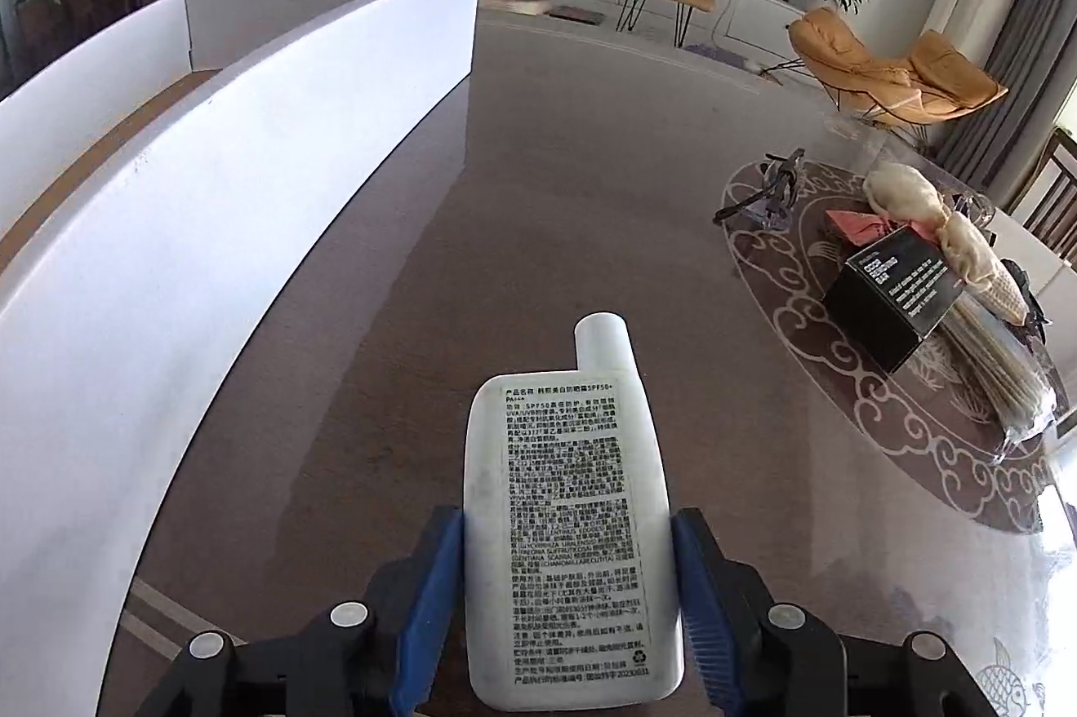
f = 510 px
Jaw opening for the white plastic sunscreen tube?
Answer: 5.3 cm
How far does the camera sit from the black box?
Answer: 23.5 cm
